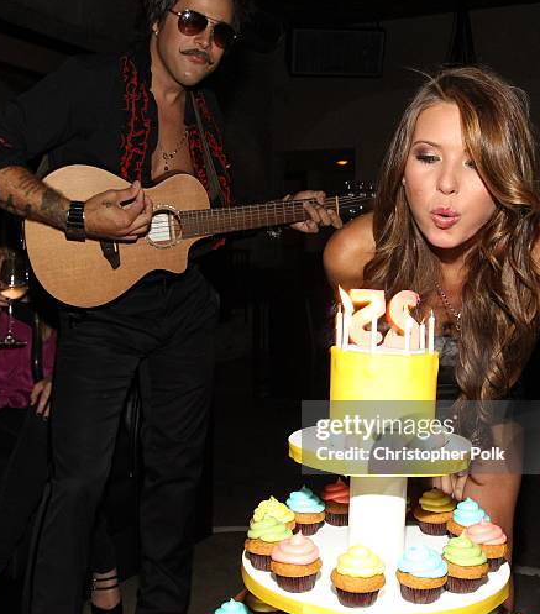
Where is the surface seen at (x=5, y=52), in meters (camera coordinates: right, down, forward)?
(-1.97, -1.90, 5.75)

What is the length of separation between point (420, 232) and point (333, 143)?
8373 mm

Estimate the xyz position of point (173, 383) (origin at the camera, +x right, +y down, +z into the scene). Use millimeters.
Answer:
(-301, 240, 2403)

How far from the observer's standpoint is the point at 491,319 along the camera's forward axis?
1.85 meters

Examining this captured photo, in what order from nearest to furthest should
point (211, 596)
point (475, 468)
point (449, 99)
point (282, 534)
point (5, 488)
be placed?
point (282, 534) → point (449, 99) → point (475, 468) → point (5, 488) → point (211, 596)

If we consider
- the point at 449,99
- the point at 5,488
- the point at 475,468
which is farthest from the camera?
the point at 5,488

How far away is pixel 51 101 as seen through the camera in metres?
2.23

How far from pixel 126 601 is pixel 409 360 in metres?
2.16

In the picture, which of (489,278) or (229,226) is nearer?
(489,278)

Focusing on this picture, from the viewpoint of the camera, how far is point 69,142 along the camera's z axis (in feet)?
7.74

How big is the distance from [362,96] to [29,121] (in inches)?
322

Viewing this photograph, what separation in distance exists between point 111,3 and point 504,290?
19.6 feet

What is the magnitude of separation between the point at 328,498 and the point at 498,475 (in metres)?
0.67

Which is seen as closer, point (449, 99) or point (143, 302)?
point (449, 99)

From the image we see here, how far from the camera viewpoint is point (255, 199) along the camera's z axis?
960cm

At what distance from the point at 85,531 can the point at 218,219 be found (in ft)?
3.47

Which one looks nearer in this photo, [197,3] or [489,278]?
[489,278]

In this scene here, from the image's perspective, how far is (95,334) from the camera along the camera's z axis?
2.23 meters

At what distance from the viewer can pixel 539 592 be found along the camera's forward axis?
3.10m

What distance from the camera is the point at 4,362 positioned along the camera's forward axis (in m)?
2.99

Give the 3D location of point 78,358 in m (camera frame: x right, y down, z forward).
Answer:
(-0.55, 0.15, 2.19)

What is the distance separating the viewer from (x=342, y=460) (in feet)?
4.01

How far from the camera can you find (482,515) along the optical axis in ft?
4.92
